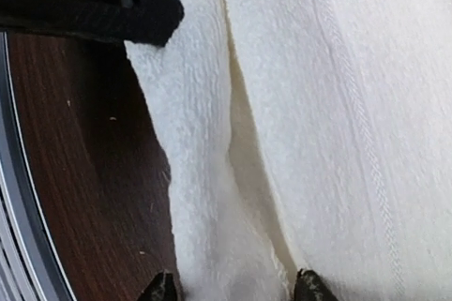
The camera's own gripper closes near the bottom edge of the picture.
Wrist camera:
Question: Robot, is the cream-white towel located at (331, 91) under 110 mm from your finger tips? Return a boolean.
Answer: true

